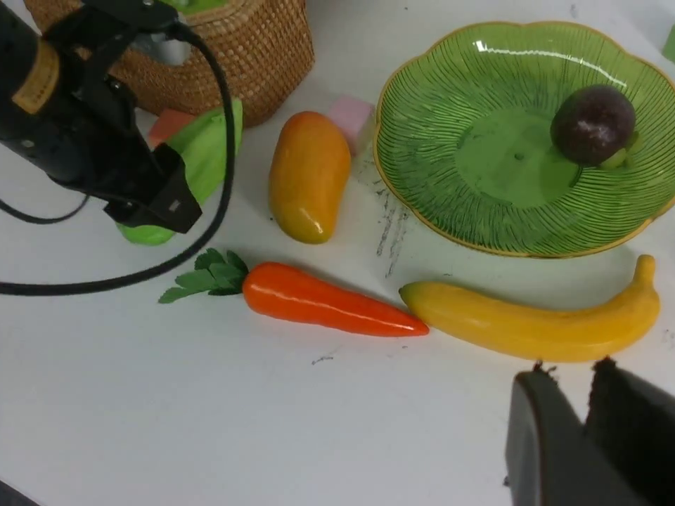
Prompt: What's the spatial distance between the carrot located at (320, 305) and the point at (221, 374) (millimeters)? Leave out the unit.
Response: 95

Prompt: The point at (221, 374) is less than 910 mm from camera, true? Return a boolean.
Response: True

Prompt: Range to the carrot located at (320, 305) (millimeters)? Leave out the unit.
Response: 478

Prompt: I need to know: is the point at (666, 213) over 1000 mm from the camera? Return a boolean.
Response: False

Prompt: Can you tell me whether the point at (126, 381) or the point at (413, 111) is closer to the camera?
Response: point at (126, 381)

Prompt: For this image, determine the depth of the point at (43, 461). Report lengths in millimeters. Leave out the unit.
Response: 472

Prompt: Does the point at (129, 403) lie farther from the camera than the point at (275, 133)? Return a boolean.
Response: False

